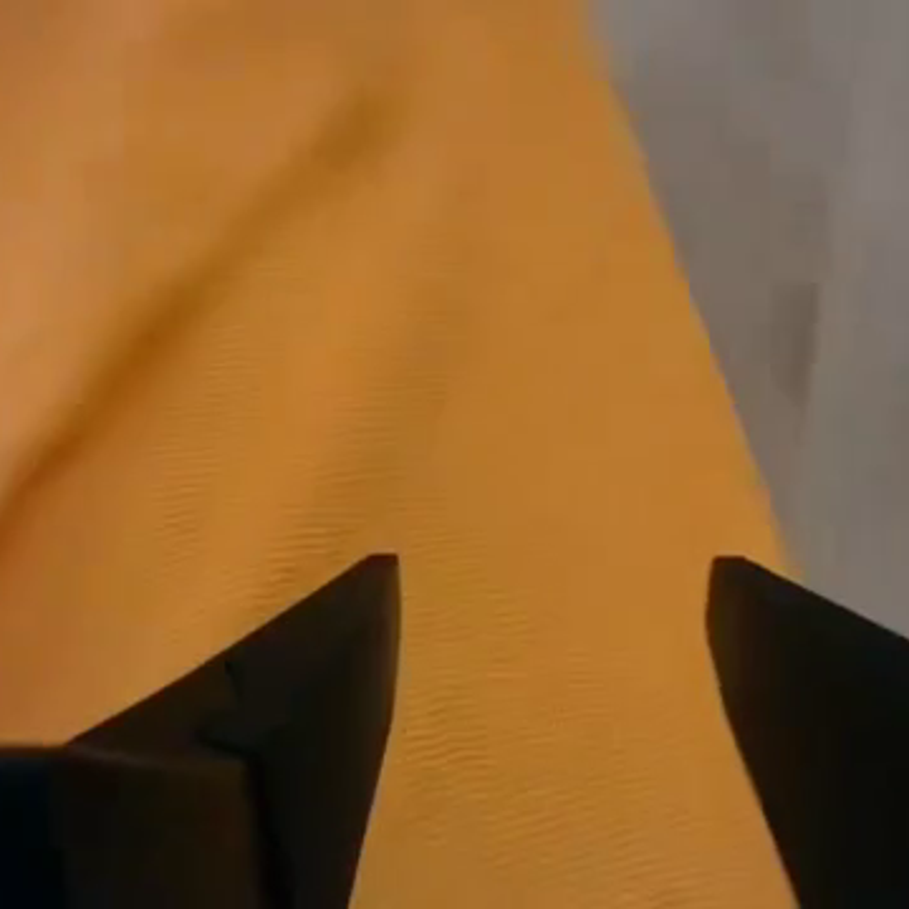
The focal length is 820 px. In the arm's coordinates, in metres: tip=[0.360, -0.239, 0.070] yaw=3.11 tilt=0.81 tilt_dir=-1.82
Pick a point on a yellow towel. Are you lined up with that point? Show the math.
Yellow towel: at (276, 314)
Going straight down, the gripper lands at: (471, 688)
Offset right in the image ≈ -0.049 m
Offset up in the image ≈ 0.082 m
Image right, in the arm's axes = (cos(yaw), sin(yaw)) = (cos(3.11), sin(3.11)) = (-1.000, 0.032)
Image up, in the arm's axes = (-sin(yaw), cos(yaw)) = (-0.032, -1.000)
Move = offset right × image right + offset up × image up = -0.049 × (-1.000, 0.032) + 0.082 × (-0.032, -1.000) = (0.046, -0.084) m
New position = tip + move = (0.360, -0.239) + (0.046, -0.084) = (0.406, -0.323) m
Length of the move = √(0.046² + (-0.084)²) = 0.096 m
Lined up (within 0.02 m)? 0.096 ≥ 0.02, so no
